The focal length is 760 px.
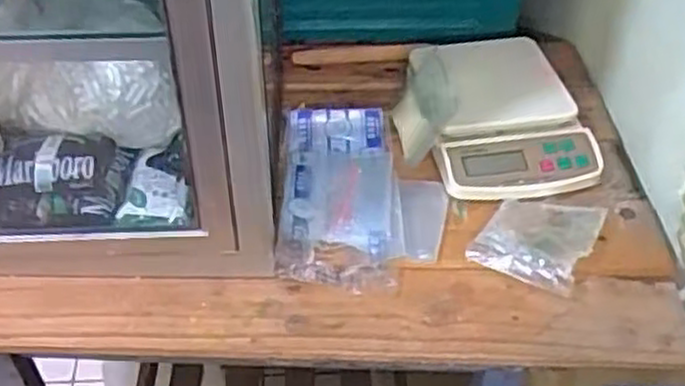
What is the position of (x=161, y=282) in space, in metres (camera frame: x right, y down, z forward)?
(-0.173, 0.085, 0.711)

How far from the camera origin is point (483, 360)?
0.685 metres

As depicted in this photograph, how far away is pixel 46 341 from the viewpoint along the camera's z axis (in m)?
0.673

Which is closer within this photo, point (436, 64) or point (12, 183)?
point (12, 183)

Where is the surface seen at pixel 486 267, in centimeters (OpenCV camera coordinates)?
(13.2, 6.9, 73.3)

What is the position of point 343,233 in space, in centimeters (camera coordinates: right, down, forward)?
(0.0, 3.8, 73.5)

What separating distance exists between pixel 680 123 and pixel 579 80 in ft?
0.614

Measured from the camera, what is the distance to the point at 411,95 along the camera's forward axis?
0.823 meters

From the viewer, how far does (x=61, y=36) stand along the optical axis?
550 millimetres

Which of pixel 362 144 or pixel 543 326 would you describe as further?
pixel 362 144

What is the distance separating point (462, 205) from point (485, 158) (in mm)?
55

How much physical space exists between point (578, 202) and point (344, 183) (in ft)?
0.757

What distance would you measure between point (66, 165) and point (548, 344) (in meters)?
0.453

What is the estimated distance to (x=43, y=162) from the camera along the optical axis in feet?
2.205

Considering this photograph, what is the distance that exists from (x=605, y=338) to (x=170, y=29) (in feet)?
1.469

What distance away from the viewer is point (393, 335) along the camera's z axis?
684 millimetres

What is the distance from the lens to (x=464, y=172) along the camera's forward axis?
0.784 meters

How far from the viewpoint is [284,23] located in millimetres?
966

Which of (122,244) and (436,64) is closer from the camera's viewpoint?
(122,244)

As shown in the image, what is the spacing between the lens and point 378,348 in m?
0.676

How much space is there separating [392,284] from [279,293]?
0.345ft
